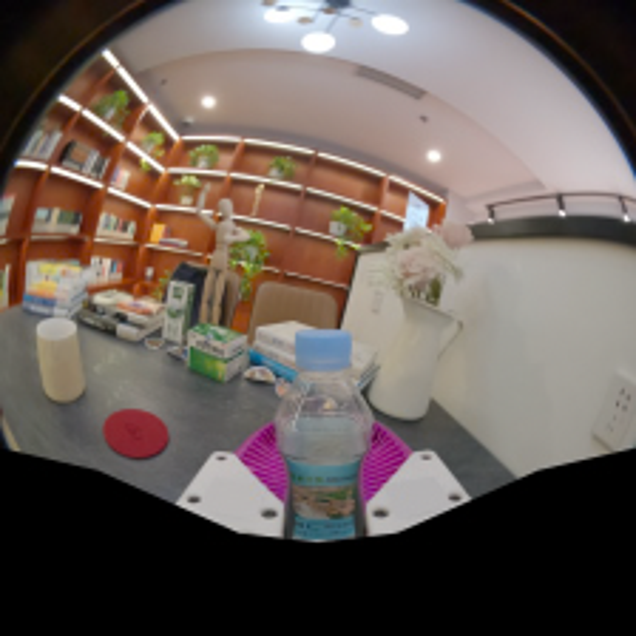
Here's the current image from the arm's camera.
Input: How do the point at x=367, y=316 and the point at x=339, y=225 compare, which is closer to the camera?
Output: the point at x=367, y=316
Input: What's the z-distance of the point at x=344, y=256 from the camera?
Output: 242 cm
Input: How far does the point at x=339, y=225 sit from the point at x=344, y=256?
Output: 34 cm
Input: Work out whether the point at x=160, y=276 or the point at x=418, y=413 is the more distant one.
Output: the point at x=160, y=276
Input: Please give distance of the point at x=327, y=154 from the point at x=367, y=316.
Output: 189 cm
